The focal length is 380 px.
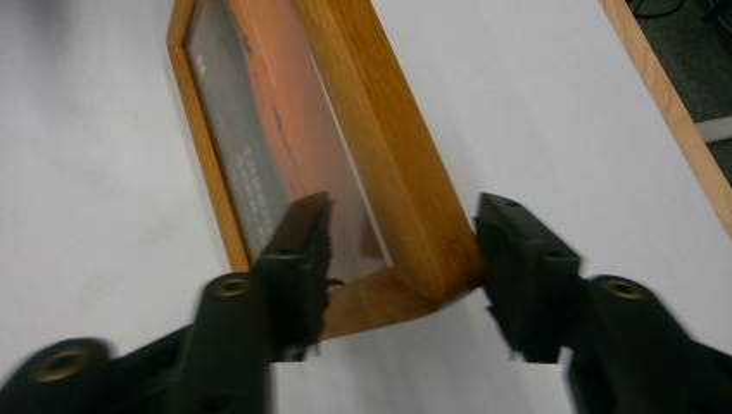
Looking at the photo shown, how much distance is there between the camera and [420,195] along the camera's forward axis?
3.24 inches

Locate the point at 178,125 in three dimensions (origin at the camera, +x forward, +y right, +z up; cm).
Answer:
(20.0, -10.0, 4.4)

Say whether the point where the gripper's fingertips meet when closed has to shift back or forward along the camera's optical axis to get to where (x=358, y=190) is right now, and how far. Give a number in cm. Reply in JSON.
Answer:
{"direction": "back", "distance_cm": 2.3}

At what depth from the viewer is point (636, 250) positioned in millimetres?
241

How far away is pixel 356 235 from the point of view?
92 millimetres

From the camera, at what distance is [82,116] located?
190 millimetres

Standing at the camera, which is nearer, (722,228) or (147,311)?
(147,311)

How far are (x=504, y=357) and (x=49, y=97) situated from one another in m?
0.274

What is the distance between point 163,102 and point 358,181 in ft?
0.537

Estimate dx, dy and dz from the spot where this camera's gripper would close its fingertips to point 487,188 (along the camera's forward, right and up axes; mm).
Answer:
(118, 66, 17)

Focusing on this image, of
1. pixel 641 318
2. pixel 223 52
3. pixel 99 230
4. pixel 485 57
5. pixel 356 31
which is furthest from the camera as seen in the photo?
pixel 485 57

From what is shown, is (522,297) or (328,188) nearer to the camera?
(522,297)

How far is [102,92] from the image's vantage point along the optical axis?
7.71 inches

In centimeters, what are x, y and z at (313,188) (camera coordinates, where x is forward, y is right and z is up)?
(10.6, -1.5, 0.5)

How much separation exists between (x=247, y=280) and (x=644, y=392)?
0.209ft

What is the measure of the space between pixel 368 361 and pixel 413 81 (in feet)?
0.553

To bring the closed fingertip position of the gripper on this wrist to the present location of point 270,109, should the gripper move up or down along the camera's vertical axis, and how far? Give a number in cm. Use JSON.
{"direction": "up", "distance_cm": 3.8}

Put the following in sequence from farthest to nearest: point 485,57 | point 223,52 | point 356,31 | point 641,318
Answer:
point 485,57 → point 223,52 → point 356,31 → point 641,318

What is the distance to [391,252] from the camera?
0.085 meters

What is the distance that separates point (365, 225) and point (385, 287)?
15 millimetres

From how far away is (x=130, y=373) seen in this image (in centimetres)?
6.2

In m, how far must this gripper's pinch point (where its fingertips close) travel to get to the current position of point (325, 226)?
0.027

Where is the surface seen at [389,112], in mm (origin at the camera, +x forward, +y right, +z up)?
(85, 5, 21)

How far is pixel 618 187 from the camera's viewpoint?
25.3 centimetres

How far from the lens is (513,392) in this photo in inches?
7.82

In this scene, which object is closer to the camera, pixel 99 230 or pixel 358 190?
pixel 358 190

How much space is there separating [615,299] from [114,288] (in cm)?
19.3
